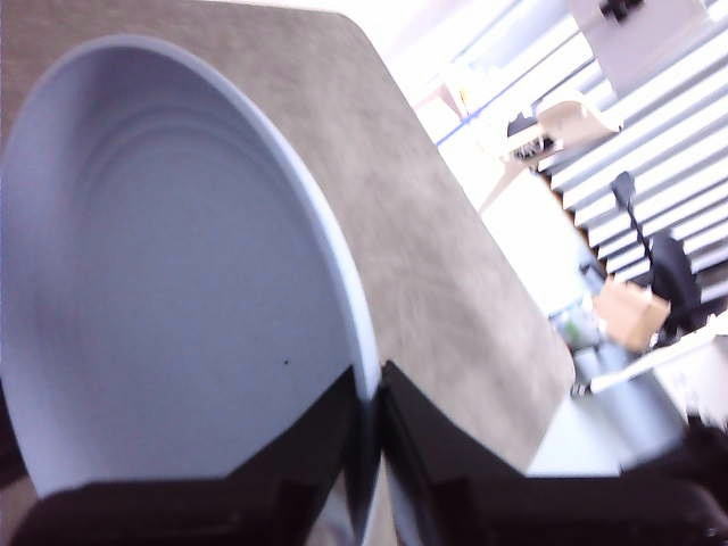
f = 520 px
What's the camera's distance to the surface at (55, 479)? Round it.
The distance from the camera to the surface at (55, 479) is 8 in.
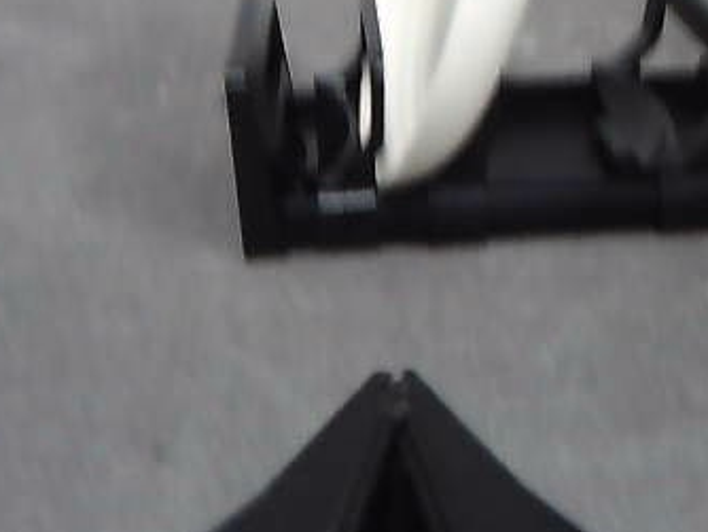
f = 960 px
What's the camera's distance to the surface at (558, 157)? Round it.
The distance from the camera to the surface at (558, 157) is 16 in.
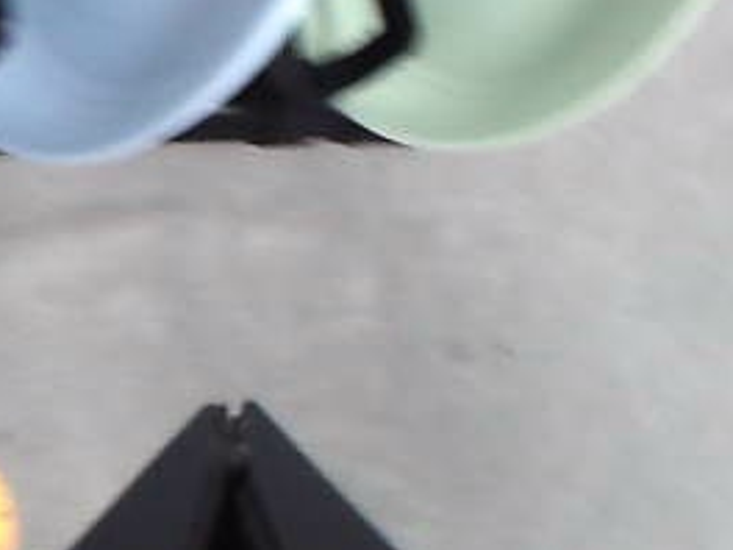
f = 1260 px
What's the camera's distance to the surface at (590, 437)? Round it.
The distance from the camera to the surface at (590, 437) is 21 in.
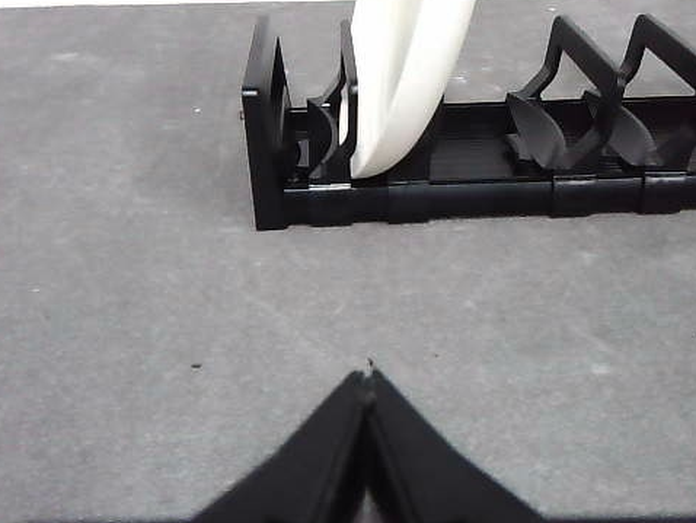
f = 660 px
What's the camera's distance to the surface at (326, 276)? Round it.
The distance from the camera to the surface at (326, 276) is 13 in.
